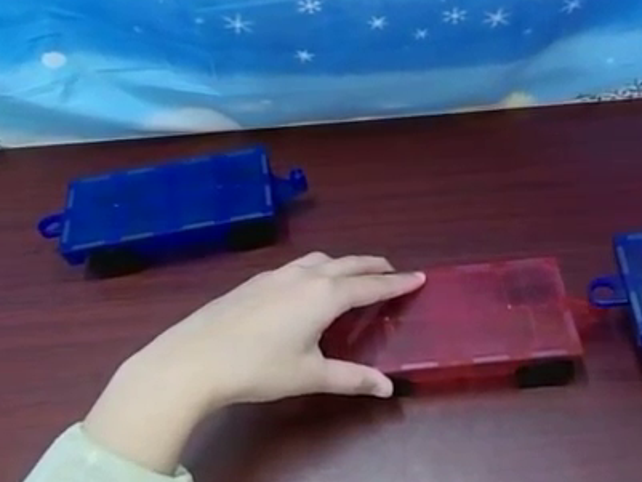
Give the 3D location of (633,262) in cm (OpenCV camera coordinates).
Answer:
(18.8, 1.5, 44.5)

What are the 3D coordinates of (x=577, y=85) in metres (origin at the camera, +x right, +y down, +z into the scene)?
(0.212, -0.142, 0.595)

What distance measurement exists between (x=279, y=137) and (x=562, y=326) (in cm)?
31.7

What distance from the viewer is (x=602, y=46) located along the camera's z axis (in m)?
0.55

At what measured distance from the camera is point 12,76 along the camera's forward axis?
571mm

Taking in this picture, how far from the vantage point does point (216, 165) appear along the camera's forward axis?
0.57 metres

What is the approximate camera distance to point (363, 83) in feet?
1.84

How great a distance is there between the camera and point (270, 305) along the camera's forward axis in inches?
15.84

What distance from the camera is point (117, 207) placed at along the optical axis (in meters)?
0.56

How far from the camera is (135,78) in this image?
0.58m

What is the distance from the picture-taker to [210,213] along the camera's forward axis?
542mm

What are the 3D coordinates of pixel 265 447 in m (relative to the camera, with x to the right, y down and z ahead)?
(-0.032, 0.136, 0.485)

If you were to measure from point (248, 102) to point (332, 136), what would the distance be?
100 mm

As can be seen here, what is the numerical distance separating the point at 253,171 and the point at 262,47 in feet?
0.34

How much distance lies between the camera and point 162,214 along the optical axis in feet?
1.80
